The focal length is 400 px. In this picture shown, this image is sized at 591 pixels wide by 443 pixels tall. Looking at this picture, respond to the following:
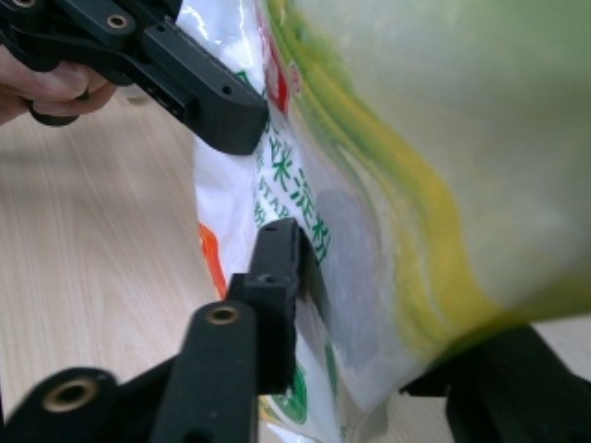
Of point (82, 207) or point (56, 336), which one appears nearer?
point (56, 336)

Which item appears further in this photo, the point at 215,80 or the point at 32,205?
the point at 32,205

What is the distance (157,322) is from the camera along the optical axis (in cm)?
21.1

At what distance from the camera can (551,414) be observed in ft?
0.160

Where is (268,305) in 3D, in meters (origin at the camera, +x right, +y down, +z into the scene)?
(-0.005, 0.015, 0.070)

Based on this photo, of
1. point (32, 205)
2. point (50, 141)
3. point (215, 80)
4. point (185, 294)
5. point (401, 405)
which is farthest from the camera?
point (50, 141)

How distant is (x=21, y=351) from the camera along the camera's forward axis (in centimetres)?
22.1

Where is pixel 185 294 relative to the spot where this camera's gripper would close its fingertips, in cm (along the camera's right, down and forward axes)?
(-6.8, 3.3, 10.3)

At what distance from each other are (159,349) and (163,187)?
0.108 meters

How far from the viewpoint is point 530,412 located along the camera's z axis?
4.9 centimetres

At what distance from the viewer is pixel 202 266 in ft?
0.730

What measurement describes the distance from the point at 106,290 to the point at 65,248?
0.050m

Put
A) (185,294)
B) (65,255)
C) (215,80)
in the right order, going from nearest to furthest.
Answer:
(215,80), (185,294), (65,255)

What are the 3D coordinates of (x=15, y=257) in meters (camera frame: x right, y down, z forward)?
(-0.183, 0.024, 0.260)

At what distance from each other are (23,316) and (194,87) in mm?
201

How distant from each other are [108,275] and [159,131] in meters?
0.113

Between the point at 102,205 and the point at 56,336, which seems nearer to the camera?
the point at 56,336

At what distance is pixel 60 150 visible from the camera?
30.9 centimetres

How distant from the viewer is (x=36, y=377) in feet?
0.690

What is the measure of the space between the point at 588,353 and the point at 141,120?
0.303 meters

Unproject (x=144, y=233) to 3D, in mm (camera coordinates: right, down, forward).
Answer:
(-92, 7, 246)

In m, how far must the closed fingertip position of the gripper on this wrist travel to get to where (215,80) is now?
0.056

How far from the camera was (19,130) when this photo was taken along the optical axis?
336 millimetres

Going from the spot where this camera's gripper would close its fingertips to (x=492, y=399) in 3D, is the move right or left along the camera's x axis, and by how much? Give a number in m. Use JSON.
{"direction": "right", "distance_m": 0.018}

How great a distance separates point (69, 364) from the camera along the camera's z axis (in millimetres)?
210

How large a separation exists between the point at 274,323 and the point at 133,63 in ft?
0.302

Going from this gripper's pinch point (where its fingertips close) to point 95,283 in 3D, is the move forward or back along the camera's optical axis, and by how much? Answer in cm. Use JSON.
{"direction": "forward", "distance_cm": 12.2}
